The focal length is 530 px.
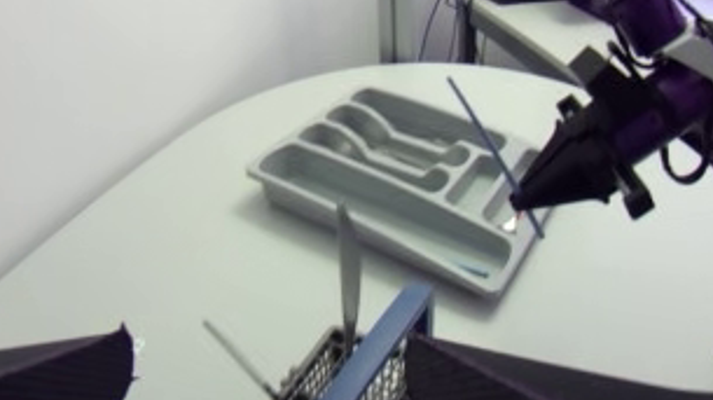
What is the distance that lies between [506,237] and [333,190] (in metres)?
0.25

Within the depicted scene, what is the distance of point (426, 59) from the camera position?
169.3cm

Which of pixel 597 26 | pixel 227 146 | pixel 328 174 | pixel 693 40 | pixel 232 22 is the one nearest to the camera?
pixel 693 40

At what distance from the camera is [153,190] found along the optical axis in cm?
75.4

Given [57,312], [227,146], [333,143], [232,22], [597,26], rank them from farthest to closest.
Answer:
[597,26] > [232,22] > [227,146] > [333,143] > [57,312]

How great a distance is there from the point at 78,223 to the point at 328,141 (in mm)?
390

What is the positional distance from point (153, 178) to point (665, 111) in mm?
694

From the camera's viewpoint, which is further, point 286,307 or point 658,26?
point 286,307

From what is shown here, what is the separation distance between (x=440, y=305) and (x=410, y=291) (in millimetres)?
271

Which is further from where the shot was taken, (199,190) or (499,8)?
(499,8)

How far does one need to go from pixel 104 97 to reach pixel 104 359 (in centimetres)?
74.3

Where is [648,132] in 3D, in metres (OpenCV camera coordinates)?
(0.232, -0.053, 0.371)

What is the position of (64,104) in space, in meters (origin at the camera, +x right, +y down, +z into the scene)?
(-0.411, -0.139, 0.663)

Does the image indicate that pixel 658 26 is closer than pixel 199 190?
Yes

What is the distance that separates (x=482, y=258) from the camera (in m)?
0.62

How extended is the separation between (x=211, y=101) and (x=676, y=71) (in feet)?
2.58

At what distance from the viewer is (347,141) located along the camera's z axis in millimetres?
762

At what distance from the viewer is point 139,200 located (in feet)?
2.41

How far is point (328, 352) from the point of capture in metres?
0.40

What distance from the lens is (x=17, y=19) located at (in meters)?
0.56

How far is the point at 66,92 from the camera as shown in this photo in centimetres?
66.2

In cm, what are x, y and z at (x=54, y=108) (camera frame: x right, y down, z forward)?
(-41.9, -13.1, 65.0)

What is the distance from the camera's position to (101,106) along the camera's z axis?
2.384 ft
